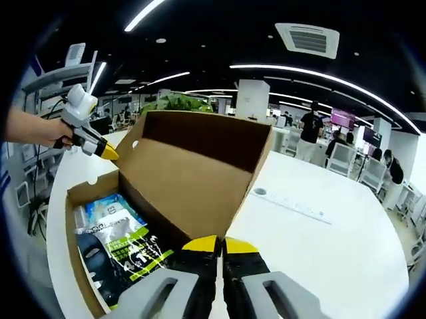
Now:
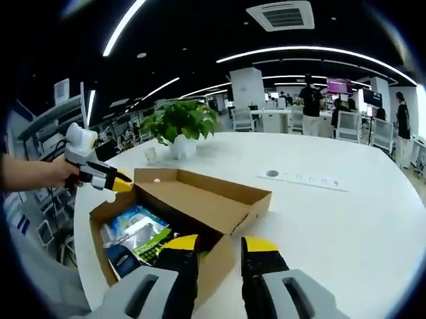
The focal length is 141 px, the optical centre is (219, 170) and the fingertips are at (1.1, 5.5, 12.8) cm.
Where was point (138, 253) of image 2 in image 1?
[110, 249]
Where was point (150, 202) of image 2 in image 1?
[130, 194]
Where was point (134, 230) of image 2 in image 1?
[110, 221]
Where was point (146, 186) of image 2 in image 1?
[130, 176]
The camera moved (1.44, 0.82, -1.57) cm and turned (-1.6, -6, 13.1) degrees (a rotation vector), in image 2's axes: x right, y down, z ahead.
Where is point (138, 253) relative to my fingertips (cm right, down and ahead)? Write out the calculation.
In image 1: (110, 249)
Lens distortion: too large to triangulate
Depth ≈ 15.1 cm
Right of the camera ≈ -11.6 cm
Down from the camera ≈ 11.8 cm
Offset = (right, down, depth) - fingertips = (-11.6, 11.8, 15.1) - (1.1, 5.5, 12.8) = (-12.7, 6.3, 2.3) cm
Between the fingers? no
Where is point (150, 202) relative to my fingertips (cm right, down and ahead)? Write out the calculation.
In image 1: (130, 194)
Lens distortion: too large to triangulate
Depth ≈ 27.6 cm
Right of the camera ≈ -15.2 cm
Down from the camera ≈ 6.9 cm
Offset = (right, down, depth) - fingertips = (-15.2, 6.9, 27.6) - (1.1, 5.5, 12.8) = (-16.3, 1.4, 14.8) cm
Between the fingers? no
